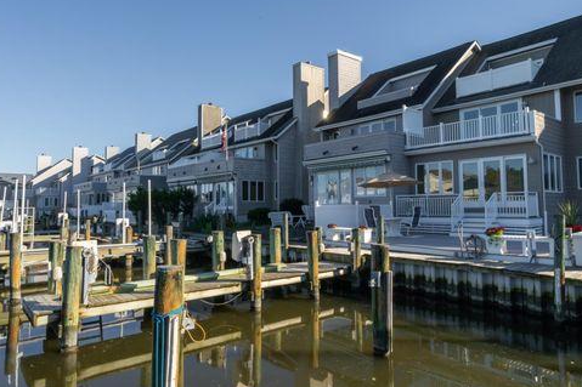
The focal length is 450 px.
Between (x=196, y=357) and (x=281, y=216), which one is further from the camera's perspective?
(x=281, y=216)

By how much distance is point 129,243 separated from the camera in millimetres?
20914

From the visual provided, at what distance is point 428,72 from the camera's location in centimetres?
2457

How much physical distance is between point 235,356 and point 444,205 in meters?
12.7

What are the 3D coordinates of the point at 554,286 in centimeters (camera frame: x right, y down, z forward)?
(540, 191, 914)

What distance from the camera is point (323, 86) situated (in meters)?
29.9

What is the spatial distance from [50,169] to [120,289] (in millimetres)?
69638

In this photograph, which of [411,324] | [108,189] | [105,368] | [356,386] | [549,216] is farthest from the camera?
[108,189]

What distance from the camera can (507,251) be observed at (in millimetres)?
12421

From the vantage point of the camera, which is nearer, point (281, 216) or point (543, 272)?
point (543, 272)

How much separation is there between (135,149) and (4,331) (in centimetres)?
4729

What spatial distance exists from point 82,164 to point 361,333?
208ft

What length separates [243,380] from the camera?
7505mm

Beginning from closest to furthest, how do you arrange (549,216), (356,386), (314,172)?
1. (356,386)
2. (549,216)
3. (314,172)

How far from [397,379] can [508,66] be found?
677 inches

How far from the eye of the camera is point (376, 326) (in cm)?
823

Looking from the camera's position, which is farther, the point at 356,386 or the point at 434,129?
the point at 434,129

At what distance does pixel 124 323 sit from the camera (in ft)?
36.9

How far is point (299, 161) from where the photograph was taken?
97.6ft

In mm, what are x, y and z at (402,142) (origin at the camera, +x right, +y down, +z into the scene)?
(5208, -2380, 20806)

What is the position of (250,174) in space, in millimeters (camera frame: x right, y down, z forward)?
(-2610, -1298, 29958)

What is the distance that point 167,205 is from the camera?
94.3 ft

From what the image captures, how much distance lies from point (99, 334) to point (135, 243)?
1125 centimetres
